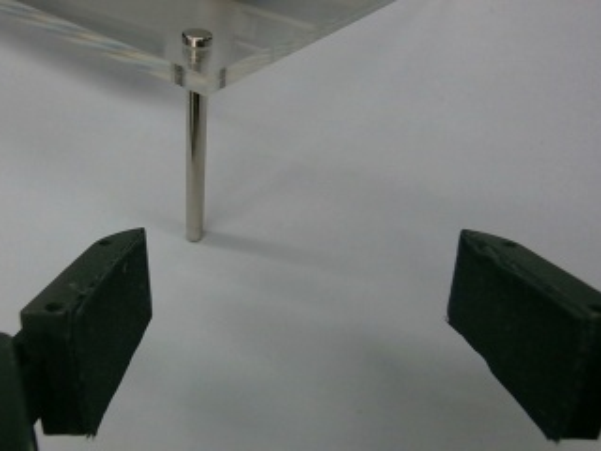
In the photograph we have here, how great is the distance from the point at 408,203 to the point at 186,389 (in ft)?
0.33

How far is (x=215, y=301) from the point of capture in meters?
0.13

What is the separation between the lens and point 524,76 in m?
0.20

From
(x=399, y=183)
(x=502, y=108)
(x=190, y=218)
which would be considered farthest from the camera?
(x=502, y=108)

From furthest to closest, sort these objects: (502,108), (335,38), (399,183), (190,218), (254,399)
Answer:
1. (335,38)
2. (502,108)
3. (399,183)
4. (190,218)
5. (254,399)

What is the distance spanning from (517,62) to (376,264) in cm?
13.8

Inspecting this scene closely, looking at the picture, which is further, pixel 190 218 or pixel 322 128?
pixel 322 128

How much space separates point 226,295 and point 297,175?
0.06 meters

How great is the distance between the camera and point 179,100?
7.44 inches

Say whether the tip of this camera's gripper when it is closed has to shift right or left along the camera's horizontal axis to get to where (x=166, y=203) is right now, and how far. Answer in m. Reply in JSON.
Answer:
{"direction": "left", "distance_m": 0.051}

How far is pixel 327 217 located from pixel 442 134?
66mm

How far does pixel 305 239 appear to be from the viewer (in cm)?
14.6

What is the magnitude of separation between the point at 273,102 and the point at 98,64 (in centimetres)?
9.8

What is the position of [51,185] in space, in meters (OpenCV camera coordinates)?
(-0.102, -0.017, 0.158)

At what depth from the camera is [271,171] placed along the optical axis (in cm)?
16.4

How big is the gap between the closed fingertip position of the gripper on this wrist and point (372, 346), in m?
0.04

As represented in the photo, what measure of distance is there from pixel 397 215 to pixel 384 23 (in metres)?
0.13

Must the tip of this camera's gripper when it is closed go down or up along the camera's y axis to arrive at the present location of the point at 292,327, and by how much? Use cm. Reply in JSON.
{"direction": "down", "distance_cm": 2.5}

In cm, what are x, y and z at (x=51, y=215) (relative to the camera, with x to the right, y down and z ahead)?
(-9.6, -0.4, 15.0)

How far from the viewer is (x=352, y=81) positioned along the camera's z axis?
0.20 metres

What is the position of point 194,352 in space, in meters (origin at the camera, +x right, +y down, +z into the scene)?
(-0.032, 0.039, 0.122)

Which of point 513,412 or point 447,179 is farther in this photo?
point 447,179

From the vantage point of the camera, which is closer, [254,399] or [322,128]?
[254,399]

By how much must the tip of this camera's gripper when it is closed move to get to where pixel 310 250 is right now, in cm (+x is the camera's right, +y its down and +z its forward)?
(0.5, 0.2, 3.1)

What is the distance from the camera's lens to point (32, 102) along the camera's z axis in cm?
18.7

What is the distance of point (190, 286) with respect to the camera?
0.13m

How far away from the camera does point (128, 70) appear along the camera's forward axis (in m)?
0.20
